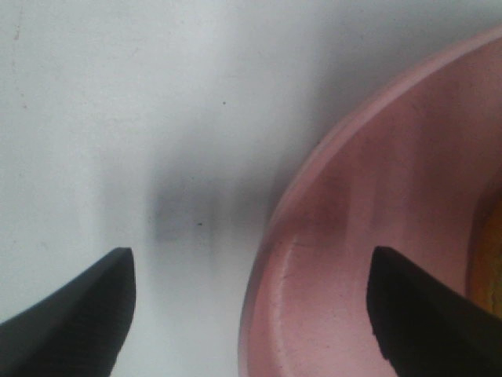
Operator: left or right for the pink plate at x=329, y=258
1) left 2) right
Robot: 2
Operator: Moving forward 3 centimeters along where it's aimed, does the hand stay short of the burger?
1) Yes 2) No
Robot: 2
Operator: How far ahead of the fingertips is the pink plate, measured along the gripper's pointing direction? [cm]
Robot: 2.0 centimeters
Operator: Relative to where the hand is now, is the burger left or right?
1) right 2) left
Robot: 1
